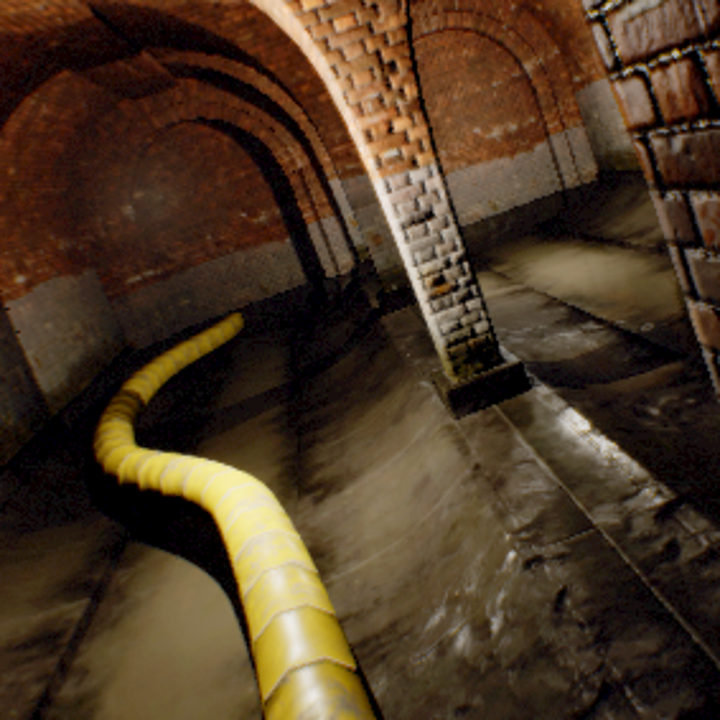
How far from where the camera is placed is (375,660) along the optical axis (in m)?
4.14

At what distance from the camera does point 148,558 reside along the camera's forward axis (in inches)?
279

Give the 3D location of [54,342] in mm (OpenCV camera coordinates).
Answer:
(-4257, -279, 12022)

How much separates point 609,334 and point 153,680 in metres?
4.93

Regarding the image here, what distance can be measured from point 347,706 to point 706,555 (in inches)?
62.0

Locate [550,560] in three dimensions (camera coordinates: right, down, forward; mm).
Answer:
(901, 925, 3738)

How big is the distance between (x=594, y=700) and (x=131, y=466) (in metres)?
5.30

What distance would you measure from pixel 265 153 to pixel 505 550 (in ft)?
42.3

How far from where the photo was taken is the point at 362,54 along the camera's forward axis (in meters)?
5.39

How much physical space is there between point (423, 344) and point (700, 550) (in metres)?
5.28

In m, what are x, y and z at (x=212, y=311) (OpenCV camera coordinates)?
(-2.80, -0.98, 16.27)

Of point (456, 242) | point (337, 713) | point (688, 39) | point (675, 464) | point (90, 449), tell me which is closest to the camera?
point (688, 39)

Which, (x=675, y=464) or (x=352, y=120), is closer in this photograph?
(x=675, y=464)

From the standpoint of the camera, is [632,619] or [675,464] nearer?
[632,619]

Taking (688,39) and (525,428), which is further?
(525,428)

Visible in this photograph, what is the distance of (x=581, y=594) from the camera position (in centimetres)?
341

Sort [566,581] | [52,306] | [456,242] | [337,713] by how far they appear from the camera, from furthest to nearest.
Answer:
[52,306] > [456,242] > [566,581] > [337,713]

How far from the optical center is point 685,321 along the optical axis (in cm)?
758

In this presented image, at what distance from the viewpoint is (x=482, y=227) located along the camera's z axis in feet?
52.1

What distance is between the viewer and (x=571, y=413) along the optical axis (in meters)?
5.27

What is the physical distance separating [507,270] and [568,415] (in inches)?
322

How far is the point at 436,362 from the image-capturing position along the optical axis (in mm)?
7661

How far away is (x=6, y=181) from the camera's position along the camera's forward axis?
1142cm
